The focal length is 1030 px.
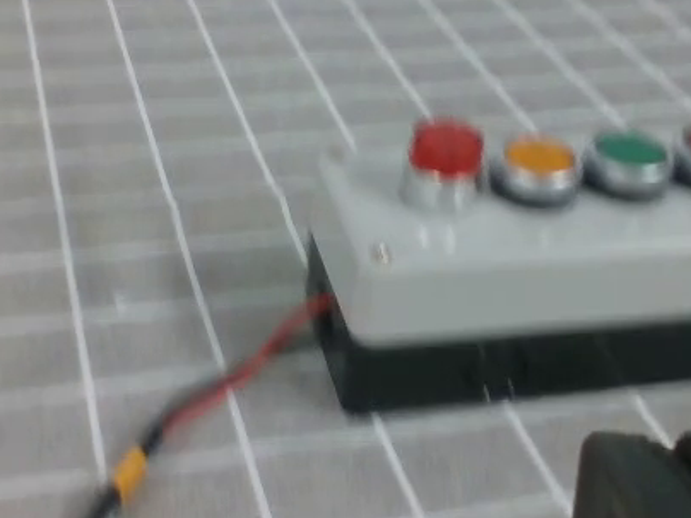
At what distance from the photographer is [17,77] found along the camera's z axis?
548 millimetres

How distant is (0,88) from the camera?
1.765ft

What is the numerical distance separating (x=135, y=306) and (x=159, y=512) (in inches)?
4.06

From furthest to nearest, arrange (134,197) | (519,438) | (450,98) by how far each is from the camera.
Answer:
(450,98)
(134,197)
(519,438)

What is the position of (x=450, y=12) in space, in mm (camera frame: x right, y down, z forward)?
(64, -152, 657)

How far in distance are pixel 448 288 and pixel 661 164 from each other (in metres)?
0.087

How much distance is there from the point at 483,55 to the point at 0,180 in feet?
0.942

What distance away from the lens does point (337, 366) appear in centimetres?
36.6

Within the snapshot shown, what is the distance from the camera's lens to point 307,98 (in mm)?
553

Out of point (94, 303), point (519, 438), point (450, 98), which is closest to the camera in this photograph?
point (519, 438)

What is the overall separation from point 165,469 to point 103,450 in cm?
2.3

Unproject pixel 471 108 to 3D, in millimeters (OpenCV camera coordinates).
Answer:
(66, -79, 558)

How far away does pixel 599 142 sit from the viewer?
37.1cm

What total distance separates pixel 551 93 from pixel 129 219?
0.827ft

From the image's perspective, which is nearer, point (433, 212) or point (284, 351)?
point (433, 212)

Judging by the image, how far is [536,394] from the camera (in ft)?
1.243

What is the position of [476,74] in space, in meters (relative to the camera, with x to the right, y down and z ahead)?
(0.072, -0.103, 0.591)

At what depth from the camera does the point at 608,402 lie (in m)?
0.383

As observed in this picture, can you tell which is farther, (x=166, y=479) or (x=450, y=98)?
(x=450, y=98)

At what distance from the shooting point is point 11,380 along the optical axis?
36.7 centimetres

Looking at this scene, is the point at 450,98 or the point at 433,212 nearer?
the point at 433,212

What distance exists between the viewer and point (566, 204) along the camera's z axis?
1.174 feet

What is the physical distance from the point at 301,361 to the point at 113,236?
111 mm
